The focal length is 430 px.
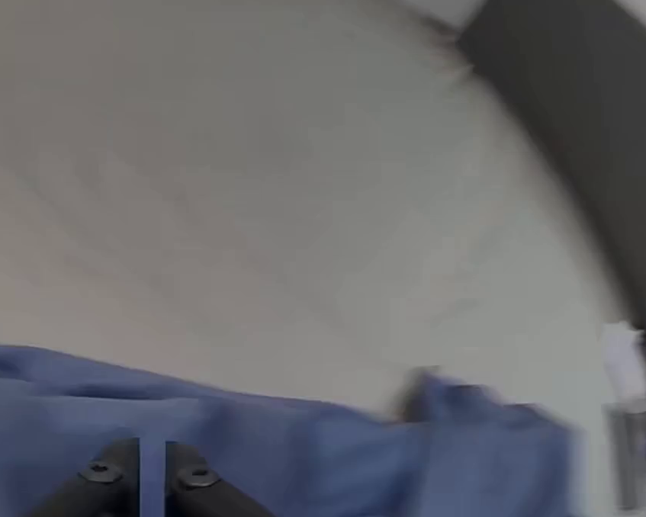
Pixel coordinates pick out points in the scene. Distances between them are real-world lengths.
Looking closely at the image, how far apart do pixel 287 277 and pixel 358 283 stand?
0.211ft

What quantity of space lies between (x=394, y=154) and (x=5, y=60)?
1.348 ft

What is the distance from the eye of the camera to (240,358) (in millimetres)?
237

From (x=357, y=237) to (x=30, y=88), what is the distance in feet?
0.930

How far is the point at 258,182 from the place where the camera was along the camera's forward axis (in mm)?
331

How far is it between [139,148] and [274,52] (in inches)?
11.45

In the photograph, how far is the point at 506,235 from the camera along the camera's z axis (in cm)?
57.1

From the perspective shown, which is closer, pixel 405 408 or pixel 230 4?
pixel 405 408

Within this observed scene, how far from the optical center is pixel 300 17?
639 millimetres

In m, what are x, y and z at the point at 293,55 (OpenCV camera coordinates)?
(-0.024, -0.258, 0.523)

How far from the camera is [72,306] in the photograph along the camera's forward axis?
7.55 inches

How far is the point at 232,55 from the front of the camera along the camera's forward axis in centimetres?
43.4

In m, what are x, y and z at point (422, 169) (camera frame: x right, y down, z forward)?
(0.124, -0.104, 0.523)

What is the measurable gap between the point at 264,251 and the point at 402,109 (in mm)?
414

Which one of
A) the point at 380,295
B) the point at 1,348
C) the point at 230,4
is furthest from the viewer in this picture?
the point at 230,4

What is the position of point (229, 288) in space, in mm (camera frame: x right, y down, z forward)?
(-56, 18, 258)

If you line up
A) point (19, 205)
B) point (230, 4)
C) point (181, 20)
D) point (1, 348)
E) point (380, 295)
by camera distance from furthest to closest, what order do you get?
point (230, 4) → point (181, 20) → point (380, 295) → point (19, 205) → point (1, 348)

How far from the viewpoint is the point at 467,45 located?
144.8 centimetres

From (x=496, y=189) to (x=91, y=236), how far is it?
1.939 feet

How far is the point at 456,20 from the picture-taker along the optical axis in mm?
1399

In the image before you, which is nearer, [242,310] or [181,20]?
[242,310]

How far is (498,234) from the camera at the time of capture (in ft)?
1.817
